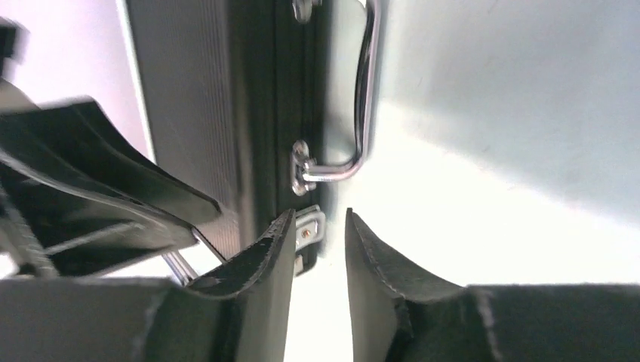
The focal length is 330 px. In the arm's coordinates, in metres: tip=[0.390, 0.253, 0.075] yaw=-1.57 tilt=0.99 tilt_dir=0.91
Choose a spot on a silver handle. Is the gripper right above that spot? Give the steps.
Silver handle: pixel (309, 173)
Spot straight below the gripper: (401, 186)
Offset right in the picture ≈ -0.046 m
Offset up in the picture ≈ 0.002 m
Picture right, in the arm's axes = (cos(yaw), sin(yaw)) = (cos(-1.57), sin(-1.57)) = (0.001, -1.000)
Picture up, in the arm's axes = (-sin(yaw), cos(yaw)) = (1.000, 0.001)
Move = offset right × picture right + offset up × picture up = -0.046 × (0.001, -1.000) + 0.002 × (1.000, 0.001) = (0.002, 0.046) m
Goal = tip + move = (0.390, 0.253) + (0.002, 0.046) = (0.392, 0.299) m
Length of the move = √(0.002² + 0.046²) = 0.046 m
Lined up (within 0.02 m)? 0.046 ≥ 0.02, so no
